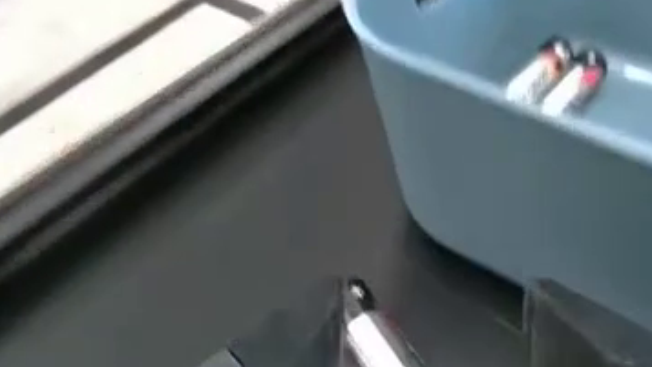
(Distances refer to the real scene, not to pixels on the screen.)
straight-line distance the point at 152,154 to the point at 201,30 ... 1.664 metres
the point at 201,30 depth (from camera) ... 1.797 metres
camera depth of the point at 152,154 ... 0.220 metres
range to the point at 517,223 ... 0.146 metres
